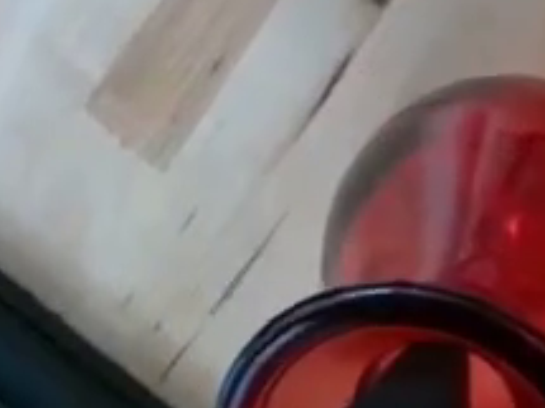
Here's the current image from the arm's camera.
[INFO] estimated depth of the red vase at x=508, y=262: 12 cm
[INFO] the red vase at x=508, y=262 to the spot at pixel x=292, y=1 straight line: 9 cm
[INFO] the spot at pixel x=505, y=214 depth value: 12 cm
[INFO] more remote of the spot at pixel x=310, y=120 and the spot at pixel x=69, y=229: The spot at pixel x=69, y=229
[INFO] the spot at pixel x=525, y=221 depth (from camera): 12 cm
[INFO] the spot at pixel x=384, y=391 depth (from camera): 8 cm
[INFO] depth to the spot at pixel x=460, y=312: 9 cm
[INFO] range to the spot at pixel x=292, y=1: 18 cm
